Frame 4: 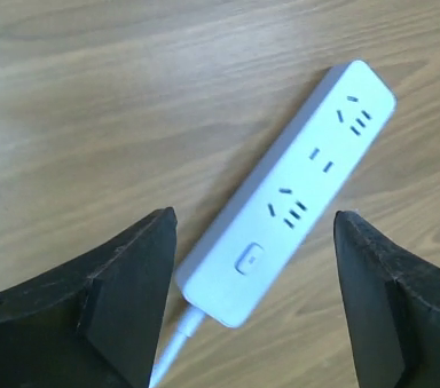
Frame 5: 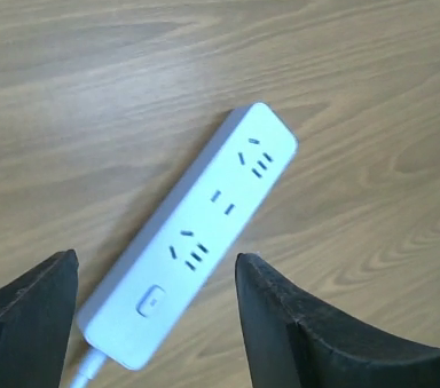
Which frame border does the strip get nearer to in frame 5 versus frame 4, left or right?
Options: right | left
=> left
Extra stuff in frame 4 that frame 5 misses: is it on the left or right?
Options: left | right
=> left
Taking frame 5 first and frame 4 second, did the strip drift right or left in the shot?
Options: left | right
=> right
